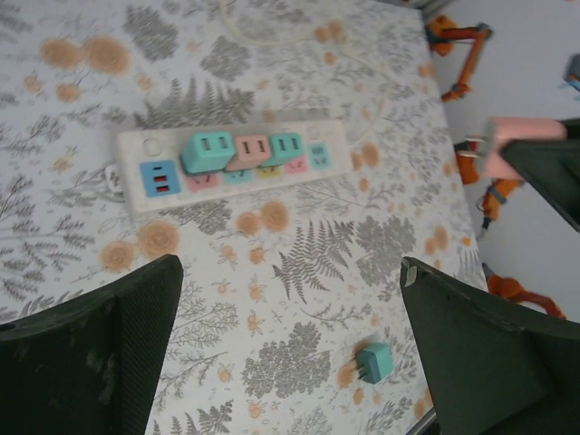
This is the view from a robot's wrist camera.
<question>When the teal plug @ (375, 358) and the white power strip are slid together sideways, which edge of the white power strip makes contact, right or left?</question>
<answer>right</answer>
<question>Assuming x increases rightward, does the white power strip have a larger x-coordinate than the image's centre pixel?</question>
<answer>no</answer>
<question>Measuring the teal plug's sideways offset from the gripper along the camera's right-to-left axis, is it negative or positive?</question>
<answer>negative</answer>
